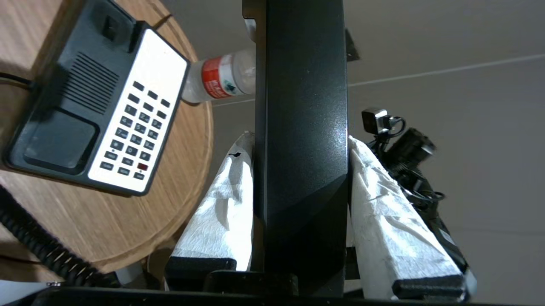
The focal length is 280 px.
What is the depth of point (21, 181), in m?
0.272
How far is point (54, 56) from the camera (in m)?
0.272
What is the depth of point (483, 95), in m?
0.825
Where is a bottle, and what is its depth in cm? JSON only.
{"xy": [222, 75], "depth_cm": 40.8}
